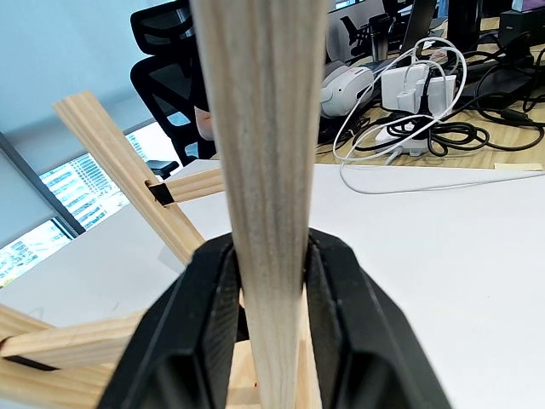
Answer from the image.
which farther the surface at (286, 300) vs the surface at (501, 113):
the surface at (501, 113)
estimated depth of the surface at (485, 318):
20.1 cm
closer to viewer the surface at (507, 302) vs the surface at (347, 208):
the surface at (507, 302)
straight-line distance the surface at (408, 151) to the surface at (347, 208):
17.8 cm
the surface at (408, 151) camera range:
43.6 cm
distance from the surface at (485, 318) to the surface at (501, 113):
41.8 cm
point-to-point distance the surface at (286, 300)–the surface at (273, 174):
4.7 cm
